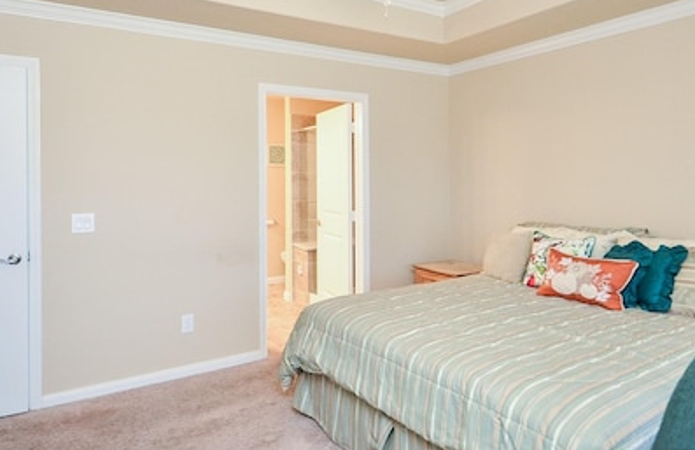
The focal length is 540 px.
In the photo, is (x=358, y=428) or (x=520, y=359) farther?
(x=358, y=428)

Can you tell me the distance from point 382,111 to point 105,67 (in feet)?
6.91

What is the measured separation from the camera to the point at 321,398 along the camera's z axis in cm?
297

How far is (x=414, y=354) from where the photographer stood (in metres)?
2.26

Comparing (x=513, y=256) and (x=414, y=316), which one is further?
(x=513, y=256)

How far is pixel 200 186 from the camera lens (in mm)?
3878

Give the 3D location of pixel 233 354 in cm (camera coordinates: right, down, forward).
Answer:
(-81, 94, 405)

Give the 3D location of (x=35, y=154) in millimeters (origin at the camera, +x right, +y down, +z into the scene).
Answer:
(-1828, -419, 3362)

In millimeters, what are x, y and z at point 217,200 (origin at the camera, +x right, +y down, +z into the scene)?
(-909, -178, 3944)

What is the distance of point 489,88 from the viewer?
176 inches

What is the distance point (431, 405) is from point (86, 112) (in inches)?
109

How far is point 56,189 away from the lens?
3.45 meters

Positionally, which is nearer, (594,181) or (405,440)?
(405,440)

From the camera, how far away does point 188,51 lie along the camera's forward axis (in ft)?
12.4

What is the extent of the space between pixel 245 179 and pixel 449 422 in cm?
256

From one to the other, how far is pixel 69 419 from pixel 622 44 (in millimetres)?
4114

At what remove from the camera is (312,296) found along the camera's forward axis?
18.8 ft

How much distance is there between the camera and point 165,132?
3.73m

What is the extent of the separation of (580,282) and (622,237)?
537mm

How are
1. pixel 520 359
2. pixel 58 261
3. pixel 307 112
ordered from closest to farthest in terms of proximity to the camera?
pixel 520 359 → pixel 58 261 → pixel 307 112

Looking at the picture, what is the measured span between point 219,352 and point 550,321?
242cm

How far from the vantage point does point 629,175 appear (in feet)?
11.3

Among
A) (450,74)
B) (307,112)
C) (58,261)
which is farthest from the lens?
(307,112)
